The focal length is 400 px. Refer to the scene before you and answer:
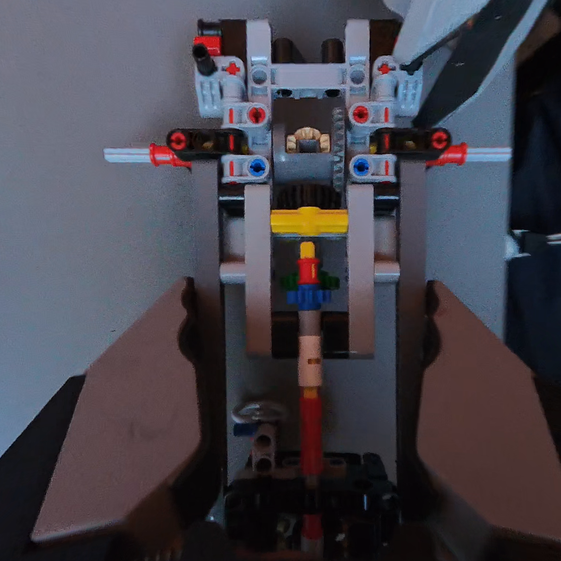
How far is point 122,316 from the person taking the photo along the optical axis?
0.510ft

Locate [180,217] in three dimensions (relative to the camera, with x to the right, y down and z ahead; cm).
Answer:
(-4.0, -2.4, 16.9)

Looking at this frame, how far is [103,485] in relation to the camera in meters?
0.066

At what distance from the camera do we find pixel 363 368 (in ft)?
0.673

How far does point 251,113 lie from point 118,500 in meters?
0.110

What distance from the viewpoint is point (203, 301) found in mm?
128

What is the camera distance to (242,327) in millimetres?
175

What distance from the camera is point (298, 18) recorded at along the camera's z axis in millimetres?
204

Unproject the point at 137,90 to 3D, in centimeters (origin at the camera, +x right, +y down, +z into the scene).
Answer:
(-5.4, -7.1, 16.6)

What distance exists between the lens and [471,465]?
6.5cm

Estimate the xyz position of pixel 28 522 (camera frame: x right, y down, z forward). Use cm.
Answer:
(-3.8, 3.8, 6.1)

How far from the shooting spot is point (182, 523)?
68mm

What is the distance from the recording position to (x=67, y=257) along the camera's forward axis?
14.9 centimetres
